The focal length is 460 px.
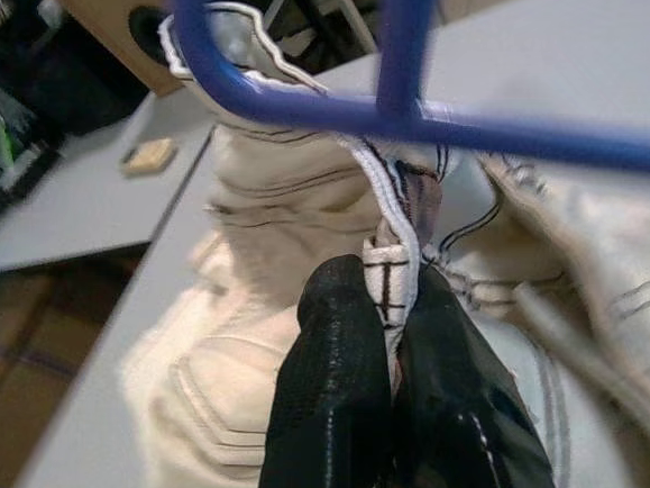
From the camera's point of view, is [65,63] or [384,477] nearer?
[384,477]

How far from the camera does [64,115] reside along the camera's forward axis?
0.97 m

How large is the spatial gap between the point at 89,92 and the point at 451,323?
98.6 cm

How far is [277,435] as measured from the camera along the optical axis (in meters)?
0.06

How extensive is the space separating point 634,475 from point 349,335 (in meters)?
0.15

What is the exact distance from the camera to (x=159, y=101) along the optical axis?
0.84 m

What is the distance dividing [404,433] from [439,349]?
12 millimetres

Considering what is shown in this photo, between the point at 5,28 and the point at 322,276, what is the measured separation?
3.533 feet

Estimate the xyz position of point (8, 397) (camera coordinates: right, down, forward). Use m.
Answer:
(-0.635, 0.307, 0.936)

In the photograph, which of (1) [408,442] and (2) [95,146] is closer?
(1) [408,442]

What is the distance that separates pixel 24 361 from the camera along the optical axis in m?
0.96

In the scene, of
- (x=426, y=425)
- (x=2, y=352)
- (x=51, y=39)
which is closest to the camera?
(x=426, y=425)

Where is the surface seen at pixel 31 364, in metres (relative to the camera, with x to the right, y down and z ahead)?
(-0.612, 0.252, 0.971)

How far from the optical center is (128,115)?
2.951 feet

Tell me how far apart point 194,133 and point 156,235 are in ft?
0.62

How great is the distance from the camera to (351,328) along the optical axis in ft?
0.21

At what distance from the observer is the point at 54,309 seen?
1.02 m

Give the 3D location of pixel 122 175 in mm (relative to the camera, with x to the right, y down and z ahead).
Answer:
(-326, -109, 743)

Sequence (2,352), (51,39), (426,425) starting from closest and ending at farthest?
(426,425)
(51,39)
(2,352)

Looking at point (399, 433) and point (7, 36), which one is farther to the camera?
point (7, 36)

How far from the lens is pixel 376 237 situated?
7.4 cm

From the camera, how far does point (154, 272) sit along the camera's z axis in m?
0.50

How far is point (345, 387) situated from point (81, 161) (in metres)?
1.00
